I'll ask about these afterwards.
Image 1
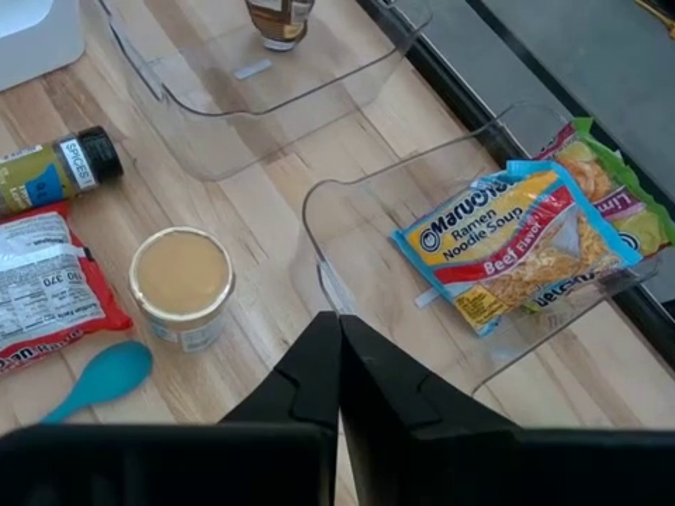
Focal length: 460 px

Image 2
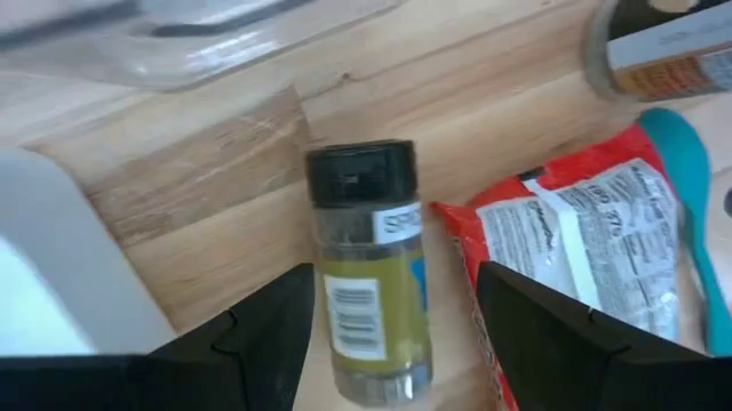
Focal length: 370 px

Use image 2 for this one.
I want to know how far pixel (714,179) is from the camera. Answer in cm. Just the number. 22
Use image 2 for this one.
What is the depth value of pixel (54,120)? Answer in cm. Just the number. 14
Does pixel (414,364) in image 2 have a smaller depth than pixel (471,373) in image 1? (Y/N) Y
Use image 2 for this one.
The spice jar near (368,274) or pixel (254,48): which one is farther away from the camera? pixel (254,48)
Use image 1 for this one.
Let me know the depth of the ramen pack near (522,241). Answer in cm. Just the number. 36
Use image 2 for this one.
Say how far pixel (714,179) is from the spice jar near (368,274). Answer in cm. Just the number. 23
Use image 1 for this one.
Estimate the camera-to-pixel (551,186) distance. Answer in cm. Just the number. 36
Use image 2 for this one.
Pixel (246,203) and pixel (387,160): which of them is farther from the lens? pixel (246,203)
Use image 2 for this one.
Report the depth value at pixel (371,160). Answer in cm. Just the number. 13
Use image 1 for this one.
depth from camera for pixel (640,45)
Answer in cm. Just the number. 229
